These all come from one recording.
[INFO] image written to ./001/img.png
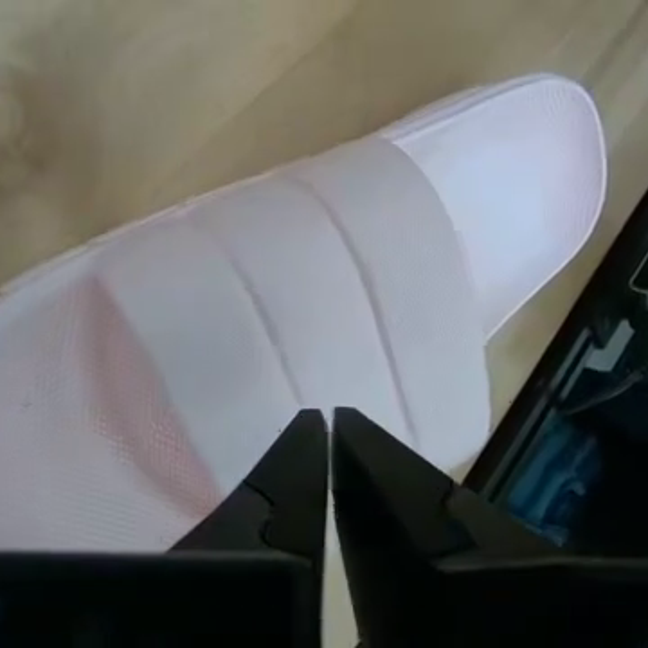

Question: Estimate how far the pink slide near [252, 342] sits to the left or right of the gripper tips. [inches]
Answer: left by 0.4 inches

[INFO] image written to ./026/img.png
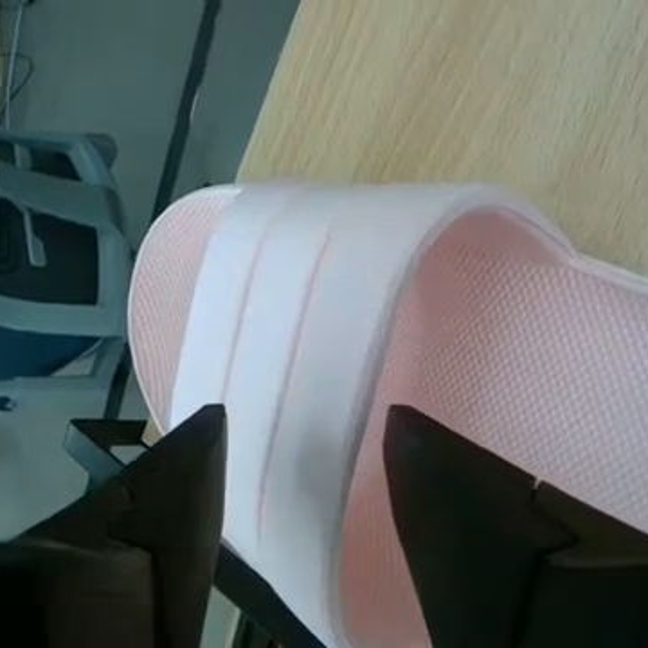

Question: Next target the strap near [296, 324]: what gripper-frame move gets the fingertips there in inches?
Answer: left by 0.1 inches, up by 0.6 inches and forward by 0.6 inches

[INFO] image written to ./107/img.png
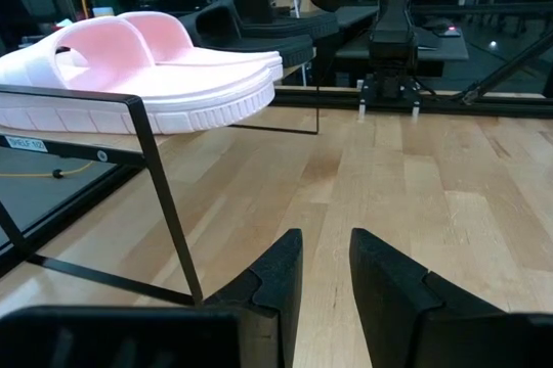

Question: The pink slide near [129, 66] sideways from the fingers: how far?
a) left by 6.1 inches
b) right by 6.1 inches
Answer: a) left by 6.1 inches

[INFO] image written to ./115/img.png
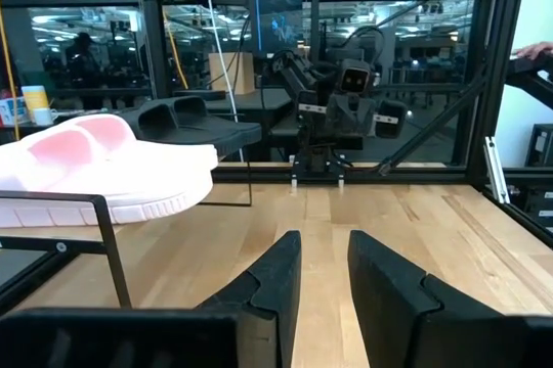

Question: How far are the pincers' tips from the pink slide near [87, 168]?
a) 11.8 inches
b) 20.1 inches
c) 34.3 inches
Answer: a) 11.8 inches

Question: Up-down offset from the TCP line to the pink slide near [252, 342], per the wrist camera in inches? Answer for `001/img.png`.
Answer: up by 0.6 inches

